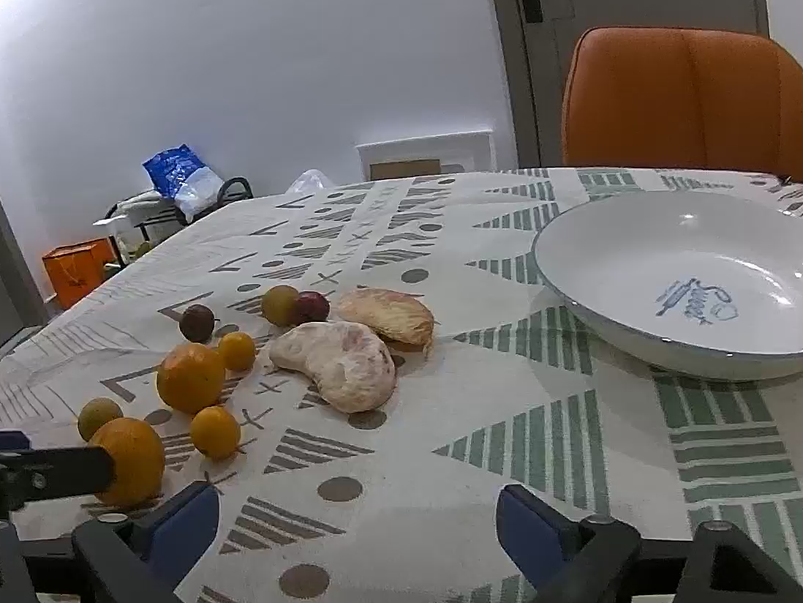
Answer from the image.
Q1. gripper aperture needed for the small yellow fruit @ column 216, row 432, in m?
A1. about 0.025 metres

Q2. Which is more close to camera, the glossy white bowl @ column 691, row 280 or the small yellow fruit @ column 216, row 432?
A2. the small yellow fruit

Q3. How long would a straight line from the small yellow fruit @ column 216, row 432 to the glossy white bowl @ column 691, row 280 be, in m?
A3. about 0.291 metres

